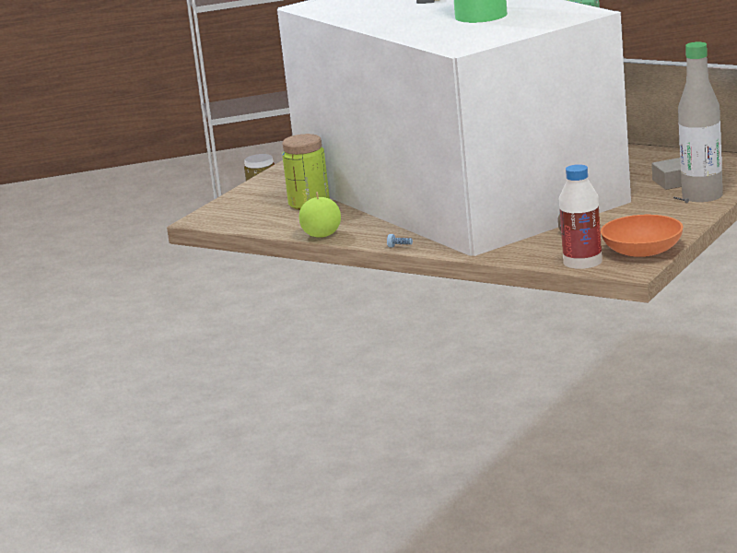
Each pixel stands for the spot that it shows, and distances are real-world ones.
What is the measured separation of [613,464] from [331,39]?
40.67 inches

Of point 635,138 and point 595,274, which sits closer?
point 595,274

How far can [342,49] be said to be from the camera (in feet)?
9.52

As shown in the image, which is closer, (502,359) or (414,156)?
(414,156)

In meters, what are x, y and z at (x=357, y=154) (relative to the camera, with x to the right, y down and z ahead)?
(-0.016, -0.185, 2.951)

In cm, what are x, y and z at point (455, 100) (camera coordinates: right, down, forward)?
(12.0, -24.2, 268.4)

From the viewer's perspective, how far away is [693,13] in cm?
564.3

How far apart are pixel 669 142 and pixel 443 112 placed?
548 millimetres

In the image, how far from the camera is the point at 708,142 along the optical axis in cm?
284.1

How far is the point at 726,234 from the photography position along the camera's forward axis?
4.50 metres

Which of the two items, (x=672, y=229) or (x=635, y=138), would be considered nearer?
(x=672, y=229)

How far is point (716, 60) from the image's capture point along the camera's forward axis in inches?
224.67

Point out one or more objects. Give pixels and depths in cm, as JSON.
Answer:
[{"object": "jar", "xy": [304, 169], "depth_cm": 298.9}, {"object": "bowl", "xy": [641, 234], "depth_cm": 275.2}]

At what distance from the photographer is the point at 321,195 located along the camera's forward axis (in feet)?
9.89

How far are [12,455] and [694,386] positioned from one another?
1330 millimetres

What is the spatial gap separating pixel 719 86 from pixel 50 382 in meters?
1.74

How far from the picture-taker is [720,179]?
287.6 centimetres

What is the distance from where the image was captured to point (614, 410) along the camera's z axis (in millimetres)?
3706
